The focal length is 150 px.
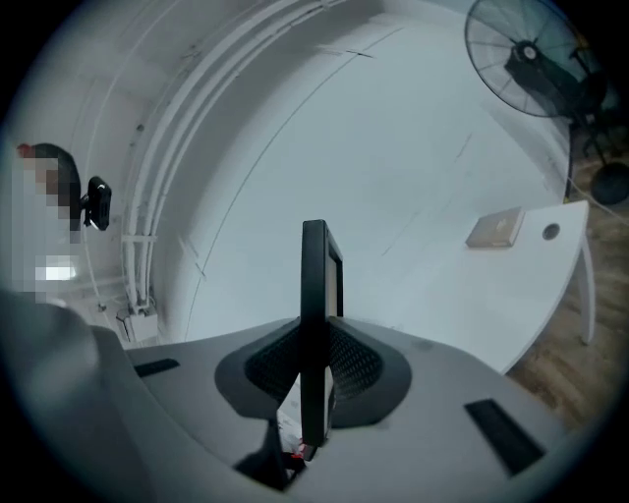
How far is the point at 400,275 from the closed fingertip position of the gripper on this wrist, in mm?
760

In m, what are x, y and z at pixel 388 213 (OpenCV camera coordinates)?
(0.370, -0.183, 0.714)

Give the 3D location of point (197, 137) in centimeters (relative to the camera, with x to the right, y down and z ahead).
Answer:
(-146.5, -137.0, 125.2)

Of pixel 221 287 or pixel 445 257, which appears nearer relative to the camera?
pixel 445 257

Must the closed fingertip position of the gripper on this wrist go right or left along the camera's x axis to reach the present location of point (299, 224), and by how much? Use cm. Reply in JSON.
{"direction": "left", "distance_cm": 10.2}

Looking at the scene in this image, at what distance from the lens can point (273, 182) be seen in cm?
93.1

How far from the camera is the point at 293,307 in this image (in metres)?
0.95

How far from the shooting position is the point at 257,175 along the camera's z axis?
38.49 inches

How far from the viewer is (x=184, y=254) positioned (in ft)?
4.67

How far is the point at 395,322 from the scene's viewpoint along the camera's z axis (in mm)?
735

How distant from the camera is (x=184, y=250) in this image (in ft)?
4.62

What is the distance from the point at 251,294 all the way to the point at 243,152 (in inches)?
45.33

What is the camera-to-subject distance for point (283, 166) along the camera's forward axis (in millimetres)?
898

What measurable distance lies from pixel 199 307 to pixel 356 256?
183.8 cm

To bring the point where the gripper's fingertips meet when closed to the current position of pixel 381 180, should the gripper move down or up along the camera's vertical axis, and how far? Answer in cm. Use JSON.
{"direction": "up", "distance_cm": 41.7}

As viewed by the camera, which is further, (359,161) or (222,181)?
(222,181)

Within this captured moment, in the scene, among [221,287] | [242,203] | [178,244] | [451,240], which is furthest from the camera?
[178,244]

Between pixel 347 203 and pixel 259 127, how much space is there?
983 millimetres

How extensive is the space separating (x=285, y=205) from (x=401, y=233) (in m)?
0.70

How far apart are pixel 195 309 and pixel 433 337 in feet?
7.69

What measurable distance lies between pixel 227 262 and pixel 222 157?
0.98 metres

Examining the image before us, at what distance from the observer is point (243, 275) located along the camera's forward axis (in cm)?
108.7

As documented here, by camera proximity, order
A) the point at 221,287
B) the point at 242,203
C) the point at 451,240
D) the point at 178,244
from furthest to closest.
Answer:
the point at 178,244 > the point at 221,287 > the point at 242,203 > the point at 451,240

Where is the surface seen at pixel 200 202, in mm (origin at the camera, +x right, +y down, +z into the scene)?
(-1214, -480, 1270)

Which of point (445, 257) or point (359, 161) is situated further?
point (359, 161)

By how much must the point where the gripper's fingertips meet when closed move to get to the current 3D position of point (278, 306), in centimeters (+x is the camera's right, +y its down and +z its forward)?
(-26.5, 35.1, 88.8)

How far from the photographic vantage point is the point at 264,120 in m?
0.94
